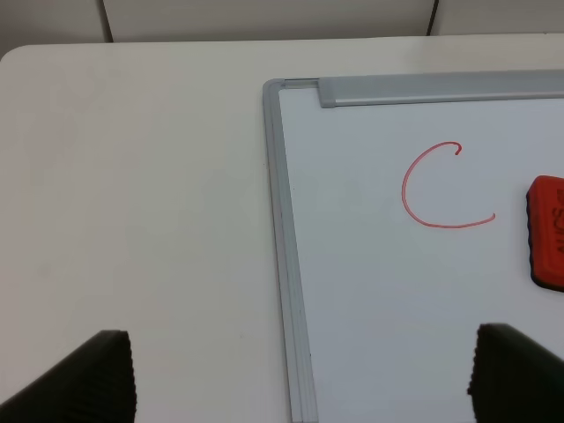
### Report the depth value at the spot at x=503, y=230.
Looks like 466 mm.

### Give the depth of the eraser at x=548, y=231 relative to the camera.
441 mm, roughly.

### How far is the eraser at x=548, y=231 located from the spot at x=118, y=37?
About 510 mm, straight-line.

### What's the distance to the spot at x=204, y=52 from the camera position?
The depth is 627 mm.

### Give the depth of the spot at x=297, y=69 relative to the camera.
610 mm, roughly.

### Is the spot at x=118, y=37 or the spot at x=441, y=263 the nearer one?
The nearer one is the spot at x=441, y=263.

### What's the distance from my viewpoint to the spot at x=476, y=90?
Approximately 584 mm.

